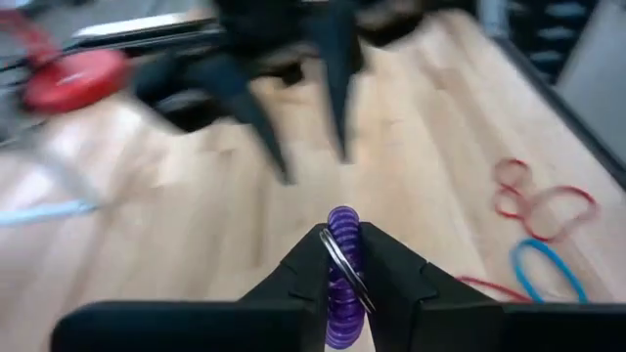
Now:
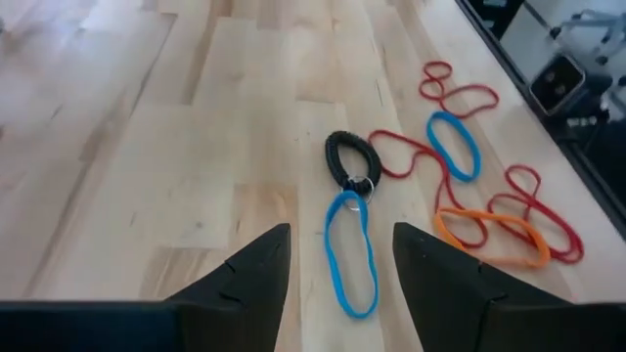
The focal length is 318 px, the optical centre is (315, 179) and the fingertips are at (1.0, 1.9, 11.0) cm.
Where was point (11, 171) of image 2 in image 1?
out of view
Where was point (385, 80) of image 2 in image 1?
[455, 201]
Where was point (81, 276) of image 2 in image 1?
out of view
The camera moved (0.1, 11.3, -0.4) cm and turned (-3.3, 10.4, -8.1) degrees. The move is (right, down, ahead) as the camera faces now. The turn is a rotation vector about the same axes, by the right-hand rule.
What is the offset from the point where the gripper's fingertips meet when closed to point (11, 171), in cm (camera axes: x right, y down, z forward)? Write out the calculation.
In image 1: out of view, so can't triangulate
Estimated depth ≈ 20.7 cm
Right of the camera ≈ -20.1 cm
Down from the camera ≈ -0.5 cm
Offset = (right, down, depth) - fingertips = (-20.1, -0.5, 20.7) - (1.0, 1.9, 11.0) = (-21.1, -2.4, 9.7) cm
Is that point where the fingertips would close? no
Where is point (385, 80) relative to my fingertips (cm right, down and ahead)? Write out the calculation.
In image 1: (455, 201)
Lens distortion: small
Corrected for the turn = (455, 201) rotated by (3.3, -10.4, 8.1) degrees = (387, 196)
Parallax in y = 196 - 80 = 116 px
Pixels from centre = 196 - 179 = 17 px
Depth = (focal length * move down - pixels from centre * move ahead) / parallax = (318 * 11.3 - 17 * (-0.4)) / 116 = (3593.4 - (-6.8)) / 116 = 3600.2 / 116 = 31.0 cm
Right of the camera = (x - centre x) * depth / focal length = (385 - 315) * 31.0 / 318 = 6.8 cm
Down from the camera = (y - centre y) * depth / focal length = (80 - 179) * 31.0 / 318 = -9.7 cm
Offset = (right, down, depth) - fingertips = (6.8, -9.7, 31.0) - (1.0, 1.9, 11.0) = (5.8, -11.6, 20.0) cm
Is that point where the fingertips would close? no
